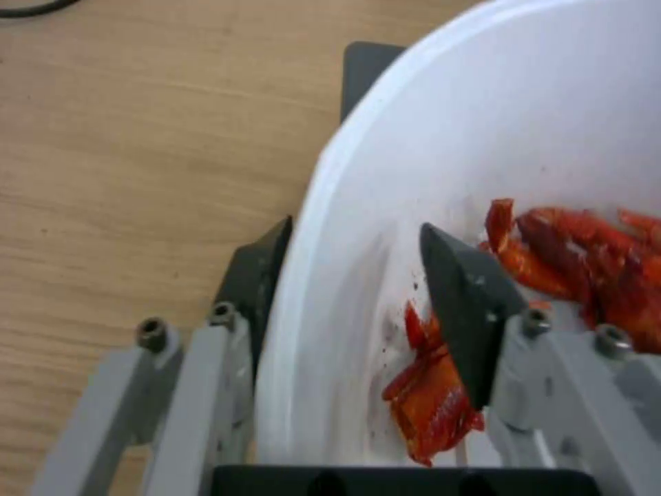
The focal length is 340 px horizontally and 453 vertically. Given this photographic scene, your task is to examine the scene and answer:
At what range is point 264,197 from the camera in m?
0.225

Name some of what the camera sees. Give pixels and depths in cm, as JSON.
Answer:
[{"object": "crayfish shells", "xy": [571, 255], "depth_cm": 16.8}, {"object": "bowl", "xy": [482, 125], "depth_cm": 16.5}]

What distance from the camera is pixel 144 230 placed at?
20.6cm

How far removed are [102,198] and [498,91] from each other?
9.33 inches

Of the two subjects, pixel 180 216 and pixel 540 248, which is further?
pixel 180 216

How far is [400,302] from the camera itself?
0.534ft

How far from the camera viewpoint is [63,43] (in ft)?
0.966

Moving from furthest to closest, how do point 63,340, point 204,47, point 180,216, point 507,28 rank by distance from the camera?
point 204,47 → point 180,216 → point 63,340 → point 507,28

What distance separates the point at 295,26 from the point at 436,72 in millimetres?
237

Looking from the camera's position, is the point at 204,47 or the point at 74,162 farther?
the point at 204,47

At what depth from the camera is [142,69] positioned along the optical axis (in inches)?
11.19

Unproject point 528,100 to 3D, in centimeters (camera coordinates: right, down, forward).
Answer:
(9.7, -5.4, 16.2)

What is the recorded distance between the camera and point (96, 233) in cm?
20.3

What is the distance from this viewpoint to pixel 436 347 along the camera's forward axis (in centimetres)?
14.7

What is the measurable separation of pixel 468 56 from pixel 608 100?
0.076 metres

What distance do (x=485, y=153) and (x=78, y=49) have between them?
338 millimetres

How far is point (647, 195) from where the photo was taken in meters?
0.165

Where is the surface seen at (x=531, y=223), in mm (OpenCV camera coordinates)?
(110, -10, 182)
